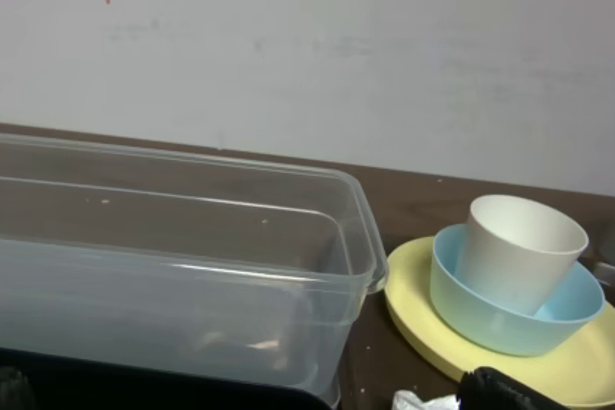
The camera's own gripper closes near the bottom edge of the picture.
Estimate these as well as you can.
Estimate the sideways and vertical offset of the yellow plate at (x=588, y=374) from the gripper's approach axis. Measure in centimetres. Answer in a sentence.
The alignment correction needed for the yellow plate at (x=588, y=374) in the end effector's frame is 23.6 centimeters to the right and 16.0 centimeters down.

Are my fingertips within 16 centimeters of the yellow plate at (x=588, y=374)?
no

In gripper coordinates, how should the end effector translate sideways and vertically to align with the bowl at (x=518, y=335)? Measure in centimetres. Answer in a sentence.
The alignment correction needed for the bowl at (x=518, y=335) in the gripper frame is 18.6 centimeters to the right and 13.4 centimeters down.

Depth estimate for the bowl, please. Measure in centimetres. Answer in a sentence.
Along the camera's viewing axis, the bowl is 31.9 centimeters out.

